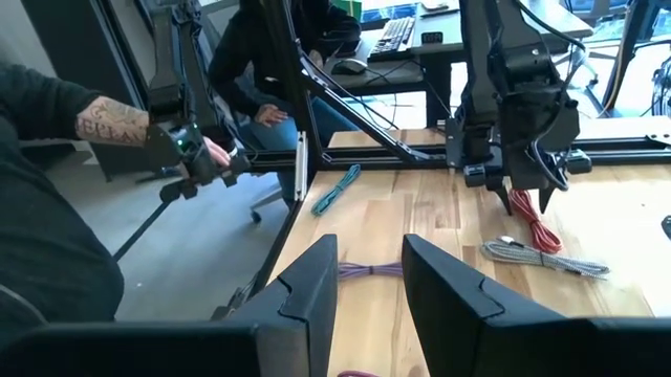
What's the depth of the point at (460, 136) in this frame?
Approx. 0.77 m.
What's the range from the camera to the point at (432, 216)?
Approx. 0.63 m.
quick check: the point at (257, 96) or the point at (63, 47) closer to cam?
The point at (257, 96).
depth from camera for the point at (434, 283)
Approx. 0.08 m.
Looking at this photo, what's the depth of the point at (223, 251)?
Approx. 1.83 m.
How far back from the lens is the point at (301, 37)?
Approx. 1.36 m.
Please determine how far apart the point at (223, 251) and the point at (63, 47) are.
Approx. 1.82 m.
